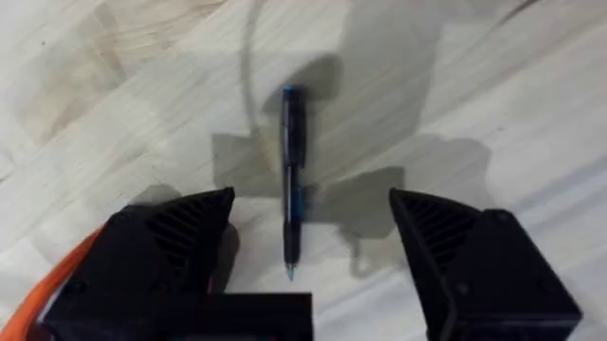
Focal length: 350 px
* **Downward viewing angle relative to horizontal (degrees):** 72
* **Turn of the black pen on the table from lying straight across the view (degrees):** 89
